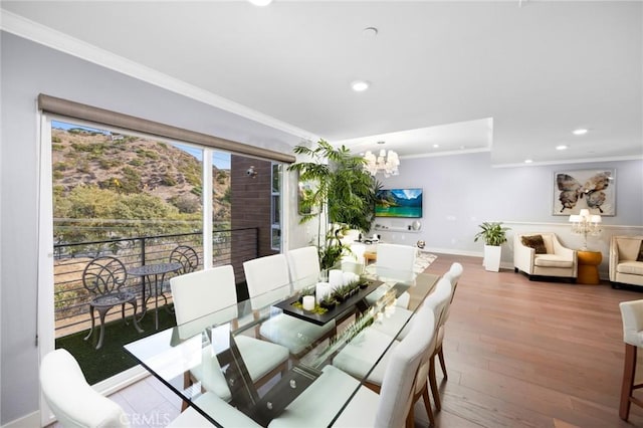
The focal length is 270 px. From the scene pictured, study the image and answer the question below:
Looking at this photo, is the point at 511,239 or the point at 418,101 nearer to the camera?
the point at 418,101

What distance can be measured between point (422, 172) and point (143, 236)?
677 cm

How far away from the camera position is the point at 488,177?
664cm

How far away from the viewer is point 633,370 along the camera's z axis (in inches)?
68.9

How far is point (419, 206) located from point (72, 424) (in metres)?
7.66

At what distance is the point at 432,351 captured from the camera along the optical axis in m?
1.52

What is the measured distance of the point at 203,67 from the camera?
2.08 metres

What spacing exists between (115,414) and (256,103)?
2.70 m

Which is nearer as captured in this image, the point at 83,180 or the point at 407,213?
the point at 83,180

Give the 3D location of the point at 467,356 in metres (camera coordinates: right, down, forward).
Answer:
(1.41, 1.37, 2.56)

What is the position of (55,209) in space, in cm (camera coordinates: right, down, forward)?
(-199, -3, 198)

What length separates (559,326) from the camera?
3.21 metres

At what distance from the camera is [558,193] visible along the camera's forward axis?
601 centimetres

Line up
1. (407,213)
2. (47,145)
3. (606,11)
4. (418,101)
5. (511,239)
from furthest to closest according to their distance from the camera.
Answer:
(407,213) > (511,239) > (418,101) > (47,145) > (606,11)

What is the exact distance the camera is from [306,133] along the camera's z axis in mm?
3938

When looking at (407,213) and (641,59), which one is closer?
(641,59)

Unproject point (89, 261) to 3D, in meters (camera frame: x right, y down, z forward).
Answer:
(-2.09, 0.43, 2.40)

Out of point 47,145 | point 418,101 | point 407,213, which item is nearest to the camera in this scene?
point 47,145

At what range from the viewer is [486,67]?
6.65 ft

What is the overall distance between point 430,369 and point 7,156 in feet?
10.0

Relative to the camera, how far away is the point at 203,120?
2578 millimetres

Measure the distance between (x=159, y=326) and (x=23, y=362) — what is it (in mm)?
1314

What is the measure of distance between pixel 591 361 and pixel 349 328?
2.47 metres
